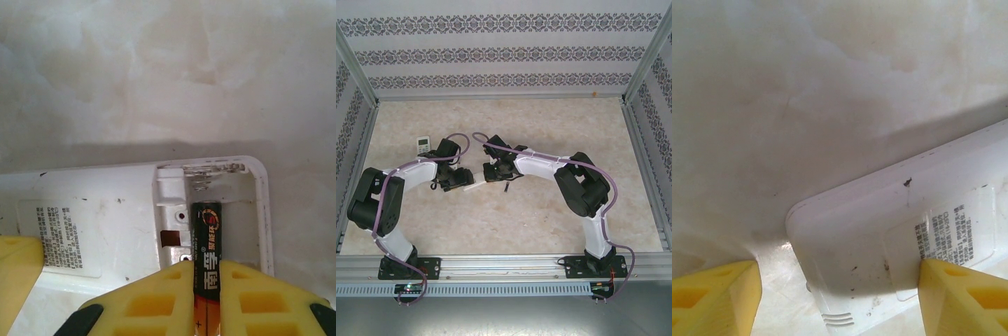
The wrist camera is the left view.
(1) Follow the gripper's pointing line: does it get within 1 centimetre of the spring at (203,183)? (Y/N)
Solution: N
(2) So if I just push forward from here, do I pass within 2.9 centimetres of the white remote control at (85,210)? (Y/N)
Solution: N
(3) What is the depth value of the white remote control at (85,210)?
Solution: It's 10.3 centimetres away.
